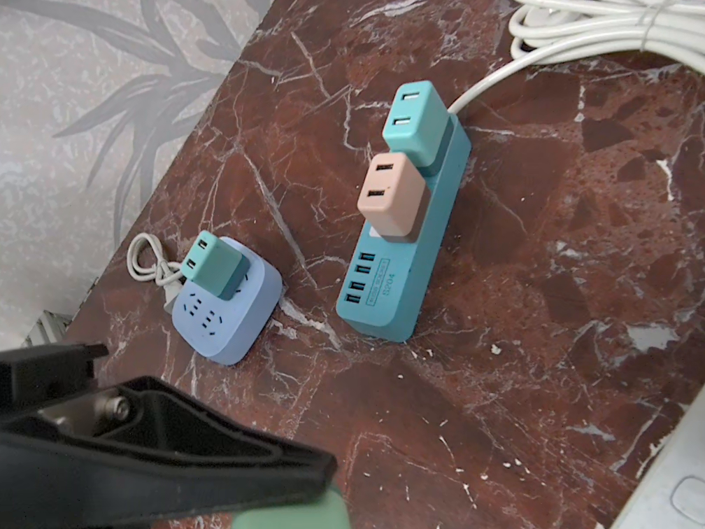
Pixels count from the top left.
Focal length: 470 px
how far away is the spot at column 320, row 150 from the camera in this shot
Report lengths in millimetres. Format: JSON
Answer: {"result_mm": 476}
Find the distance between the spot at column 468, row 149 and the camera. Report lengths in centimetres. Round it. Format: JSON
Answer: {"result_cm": 38}
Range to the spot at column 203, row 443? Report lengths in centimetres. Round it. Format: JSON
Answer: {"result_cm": 13}
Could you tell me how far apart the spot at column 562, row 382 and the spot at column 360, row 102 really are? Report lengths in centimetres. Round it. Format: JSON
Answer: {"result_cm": 30}
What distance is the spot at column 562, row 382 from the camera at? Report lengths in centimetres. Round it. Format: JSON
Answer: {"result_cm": 29}
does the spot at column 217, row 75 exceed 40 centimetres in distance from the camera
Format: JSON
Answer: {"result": true}
